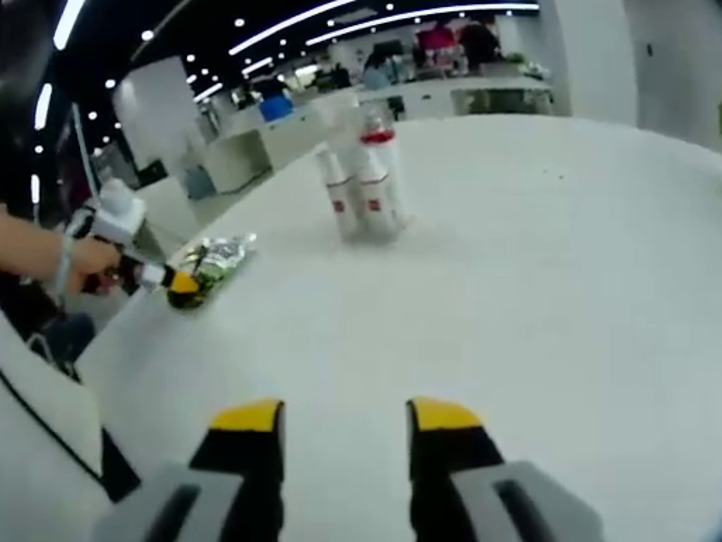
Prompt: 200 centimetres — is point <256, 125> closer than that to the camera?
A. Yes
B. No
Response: B

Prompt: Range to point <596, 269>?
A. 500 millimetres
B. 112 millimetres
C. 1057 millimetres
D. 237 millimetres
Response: D

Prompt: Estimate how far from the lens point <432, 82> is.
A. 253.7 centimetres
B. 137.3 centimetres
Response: A

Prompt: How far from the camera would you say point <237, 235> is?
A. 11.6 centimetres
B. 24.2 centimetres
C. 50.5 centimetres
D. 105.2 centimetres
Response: C

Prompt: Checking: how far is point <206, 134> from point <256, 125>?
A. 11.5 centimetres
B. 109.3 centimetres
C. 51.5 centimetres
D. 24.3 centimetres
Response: B

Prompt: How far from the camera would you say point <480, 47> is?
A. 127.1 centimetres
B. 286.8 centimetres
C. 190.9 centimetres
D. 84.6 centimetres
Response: B

